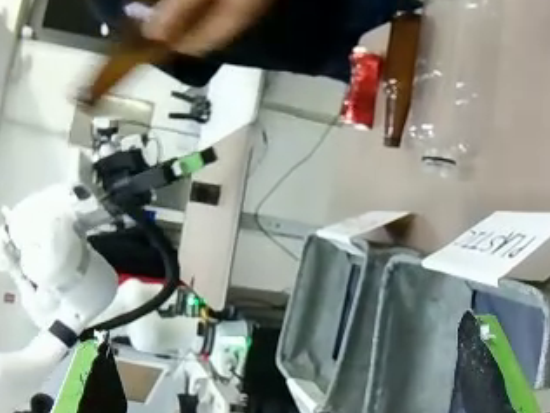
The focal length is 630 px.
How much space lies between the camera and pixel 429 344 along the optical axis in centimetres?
68.6

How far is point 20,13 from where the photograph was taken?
5.041 meters

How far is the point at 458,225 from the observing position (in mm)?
723

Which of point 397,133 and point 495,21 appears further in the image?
point 397,133

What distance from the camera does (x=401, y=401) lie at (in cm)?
68.3

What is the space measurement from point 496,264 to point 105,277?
63.9 centimetres

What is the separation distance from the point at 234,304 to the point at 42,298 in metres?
1.281

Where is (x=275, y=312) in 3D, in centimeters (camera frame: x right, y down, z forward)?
(0.4, 36.9, 218.7)

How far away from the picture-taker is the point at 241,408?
201.5 cm

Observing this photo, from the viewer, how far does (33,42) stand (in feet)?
17.298

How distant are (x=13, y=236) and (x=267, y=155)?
143.4 centimetres

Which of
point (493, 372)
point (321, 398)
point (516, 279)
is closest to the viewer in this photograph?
point (493, 372)

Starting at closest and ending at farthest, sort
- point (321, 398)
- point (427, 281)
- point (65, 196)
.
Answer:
point (427, 281) → point (321, 398) → point (65, 196)

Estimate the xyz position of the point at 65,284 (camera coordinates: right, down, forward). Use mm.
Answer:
(-309, 116, 898)

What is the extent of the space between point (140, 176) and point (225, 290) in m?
1.096

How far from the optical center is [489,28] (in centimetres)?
71.3

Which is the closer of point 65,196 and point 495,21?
point 495,21

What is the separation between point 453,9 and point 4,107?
5151 mm

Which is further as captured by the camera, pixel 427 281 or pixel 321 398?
pixel 321 398

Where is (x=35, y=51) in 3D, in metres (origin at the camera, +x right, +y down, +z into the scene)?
(-2.134, -1.380, 5.282)

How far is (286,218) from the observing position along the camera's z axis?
2.310 meters

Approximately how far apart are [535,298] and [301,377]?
1.816ft

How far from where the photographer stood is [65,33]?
5.354 meters
